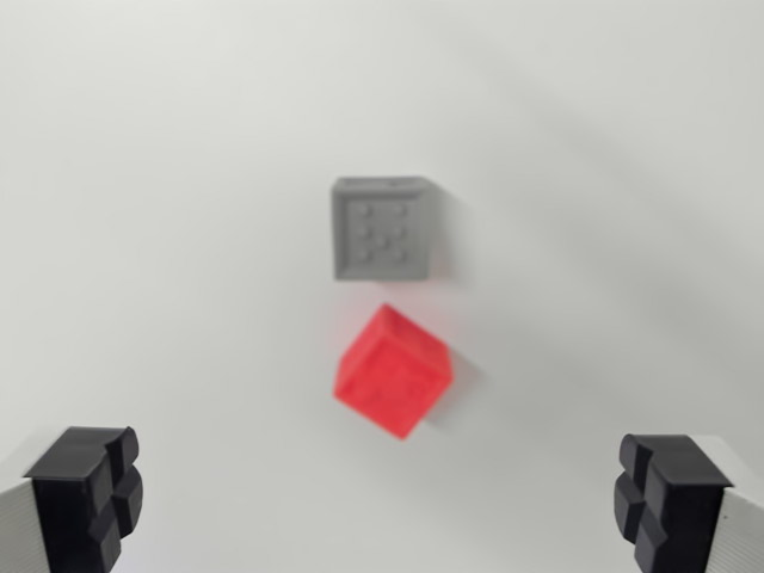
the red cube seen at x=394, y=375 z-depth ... 37 cm.
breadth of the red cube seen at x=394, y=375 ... 7 cm.
